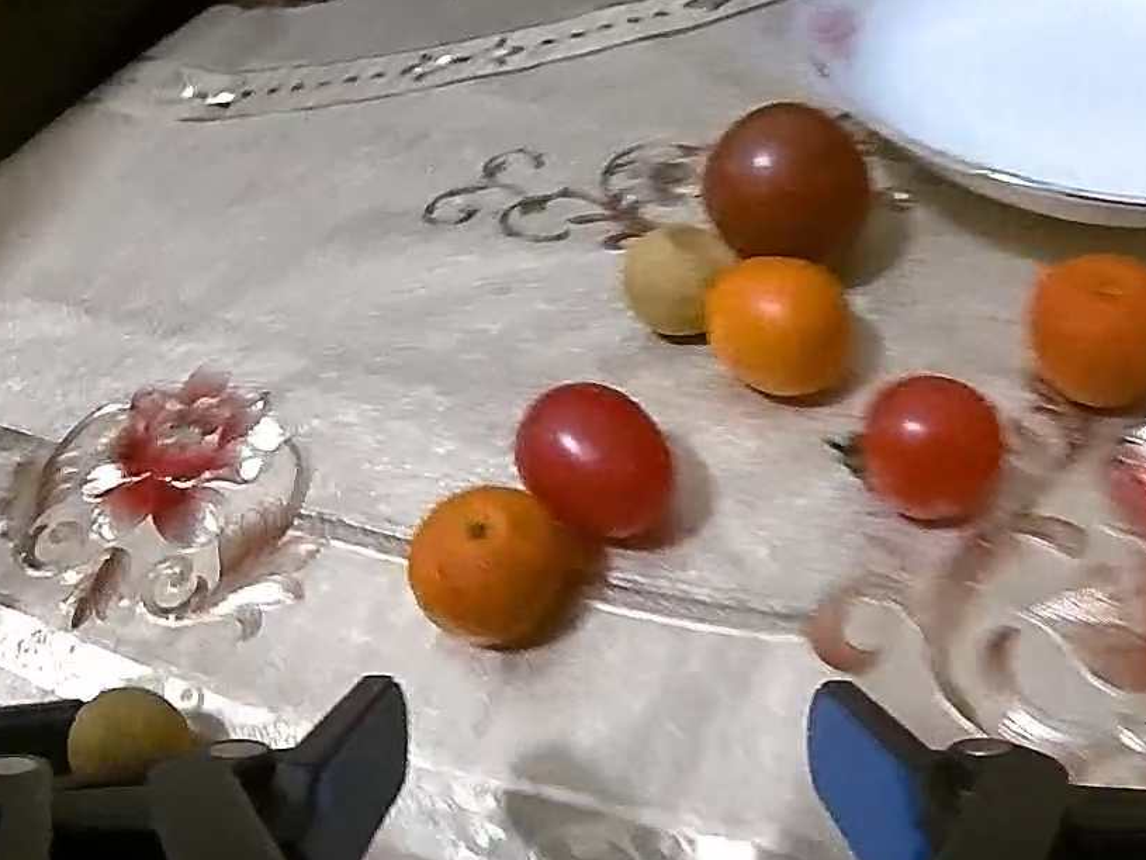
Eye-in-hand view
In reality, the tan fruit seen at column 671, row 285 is 0.02 m wide.
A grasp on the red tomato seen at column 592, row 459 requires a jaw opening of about 0.03 m.
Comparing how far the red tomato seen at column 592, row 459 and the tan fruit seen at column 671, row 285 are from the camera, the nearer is the red tomato.
